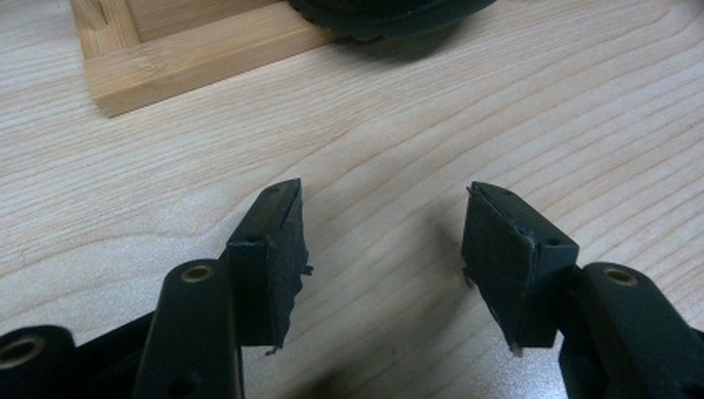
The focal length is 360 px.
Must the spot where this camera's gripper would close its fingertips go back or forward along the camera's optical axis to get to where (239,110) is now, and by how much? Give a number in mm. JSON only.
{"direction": "forward", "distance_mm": 20}

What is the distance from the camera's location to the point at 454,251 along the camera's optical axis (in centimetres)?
11.0

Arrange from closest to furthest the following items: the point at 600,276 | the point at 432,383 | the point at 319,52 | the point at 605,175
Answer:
the point at 600,276, the point at 432,383, the point at 605,175, the point at 319,52

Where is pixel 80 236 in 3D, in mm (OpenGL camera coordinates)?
(-84, -11, -111)

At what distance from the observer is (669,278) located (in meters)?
0.106

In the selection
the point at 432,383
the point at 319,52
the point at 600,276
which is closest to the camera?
the point at 600,276

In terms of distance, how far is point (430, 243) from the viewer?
4.36 inches

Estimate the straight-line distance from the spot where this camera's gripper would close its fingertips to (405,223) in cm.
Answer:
0.7

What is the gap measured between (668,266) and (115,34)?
0.206 meters

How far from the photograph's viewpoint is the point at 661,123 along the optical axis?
133 mm

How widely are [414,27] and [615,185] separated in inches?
3.39

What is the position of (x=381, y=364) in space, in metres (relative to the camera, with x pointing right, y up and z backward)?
(0.008, -0.044, -0.095)

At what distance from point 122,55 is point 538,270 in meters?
0.150

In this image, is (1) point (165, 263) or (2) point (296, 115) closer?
(1) point (165, 263)

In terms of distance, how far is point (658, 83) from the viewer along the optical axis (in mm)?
143

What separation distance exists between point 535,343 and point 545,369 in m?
0.032

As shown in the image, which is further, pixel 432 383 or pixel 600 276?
pixel 432 383

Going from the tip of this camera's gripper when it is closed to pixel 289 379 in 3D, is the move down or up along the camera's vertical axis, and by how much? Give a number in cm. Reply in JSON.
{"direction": "down", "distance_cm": 3.9}

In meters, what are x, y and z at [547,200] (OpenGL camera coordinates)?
(0.064, 0.000, -0.118)

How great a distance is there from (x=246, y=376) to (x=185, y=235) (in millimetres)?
46

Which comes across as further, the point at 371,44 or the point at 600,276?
the point at 371,44

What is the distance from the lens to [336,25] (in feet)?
0.421

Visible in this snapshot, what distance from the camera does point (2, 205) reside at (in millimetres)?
115

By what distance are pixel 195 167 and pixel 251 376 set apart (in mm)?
70

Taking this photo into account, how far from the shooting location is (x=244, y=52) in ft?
0.444

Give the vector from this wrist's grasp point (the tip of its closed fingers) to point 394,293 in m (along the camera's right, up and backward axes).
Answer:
(0.003, -0.019, 0.010)

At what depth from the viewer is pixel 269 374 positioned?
0.094 meters
